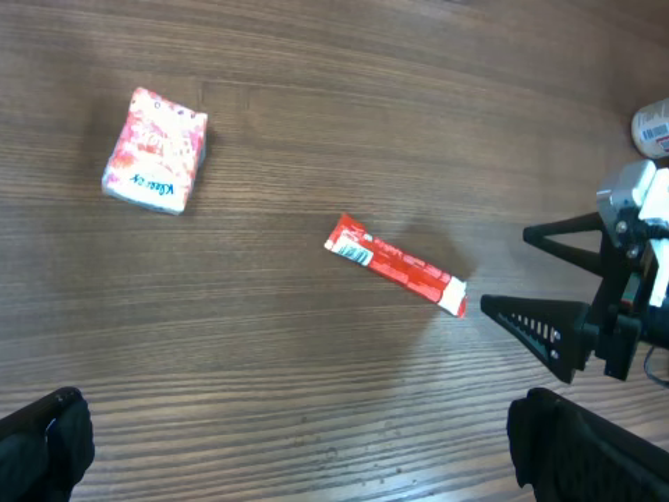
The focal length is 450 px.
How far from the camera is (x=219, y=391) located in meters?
0.324

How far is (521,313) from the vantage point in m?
0.330

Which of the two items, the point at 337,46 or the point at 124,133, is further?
the point at 337,46

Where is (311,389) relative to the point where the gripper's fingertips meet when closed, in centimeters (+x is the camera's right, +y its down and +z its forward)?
(-1.2, 7.5, 26.0)

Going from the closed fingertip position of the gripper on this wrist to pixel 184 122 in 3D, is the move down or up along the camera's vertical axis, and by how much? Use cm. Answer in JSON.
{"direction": "up", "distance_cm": 12.3}

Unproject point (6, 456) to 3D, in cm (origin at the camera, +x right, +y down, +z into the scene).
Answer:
(-5.2, 3.3, 6.8)

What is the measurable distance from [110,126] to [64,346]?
155 mm

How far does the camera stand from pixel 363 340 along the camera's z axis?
1.249 ft

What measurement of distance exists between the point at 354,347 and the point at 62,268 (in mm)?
227

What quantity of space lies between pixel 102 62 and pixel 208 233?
0.145 meters

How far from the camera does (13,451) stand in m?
0.069

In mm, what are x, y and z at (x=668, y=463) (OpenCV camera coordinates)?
(46, 29, 65)

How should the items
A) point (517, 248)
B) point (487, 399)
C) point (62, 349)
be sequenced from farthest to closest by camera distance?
1. point (517, 248)
2. point (487, 399)
3. point (62, 349)

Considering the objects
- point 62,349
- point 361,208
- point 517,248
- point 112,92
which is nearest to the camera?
point 62,349

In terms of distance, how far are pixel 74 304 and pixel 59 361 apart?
0.123 ft

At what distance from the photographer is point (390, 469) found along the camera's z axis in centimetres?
37.8

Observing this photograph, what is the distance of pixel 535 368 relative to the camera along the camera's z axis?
0.463 metres

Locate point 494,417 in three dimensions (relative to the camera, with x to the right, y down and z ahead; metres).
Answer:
(0.149, 0.157, 0.432)

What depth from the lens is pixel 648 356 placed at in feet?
1.783

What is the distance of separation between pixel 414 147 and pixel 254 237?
0.595ft

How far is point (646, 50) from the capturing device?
2.037 ft

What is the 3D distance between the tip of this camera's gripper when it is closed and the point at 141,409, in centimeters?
25.1

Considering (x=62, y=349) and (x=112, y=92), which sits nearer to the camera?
(x=62, y=349)

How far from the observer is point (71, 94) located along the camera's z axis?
30.3cm

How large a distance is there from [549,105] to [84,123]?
47.7 cm

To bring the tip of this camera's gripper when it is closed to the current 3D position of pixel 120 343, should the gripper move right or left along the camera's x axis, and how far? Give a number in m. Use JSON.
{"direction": "left", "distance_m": 0.139}

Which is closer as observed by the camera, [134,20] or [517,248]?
[134,20]
